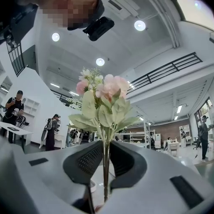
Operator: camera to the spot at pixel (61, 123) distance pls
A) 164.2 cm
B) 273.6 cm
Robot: B) 273.6 cm
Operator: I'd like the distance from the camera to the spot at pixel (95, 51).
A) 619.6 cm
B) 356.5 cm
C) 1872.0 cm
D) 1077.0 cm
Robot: B) 356.5 cm
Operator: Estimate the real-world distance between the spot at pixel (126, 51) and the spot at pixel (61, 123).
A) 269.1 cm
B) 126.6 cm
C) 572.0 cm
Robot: C) 572.0 cm
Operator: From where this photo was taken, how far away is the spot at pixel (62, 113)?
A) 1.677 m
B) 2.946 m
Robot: B) 2.946 m
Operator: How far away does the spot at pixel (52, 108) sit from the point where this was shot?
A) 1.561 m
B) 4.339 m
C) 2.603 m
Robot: C) 2.603 m
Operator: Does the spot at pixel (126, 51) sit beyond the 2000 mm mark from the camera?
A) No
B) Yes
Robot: B) Yes
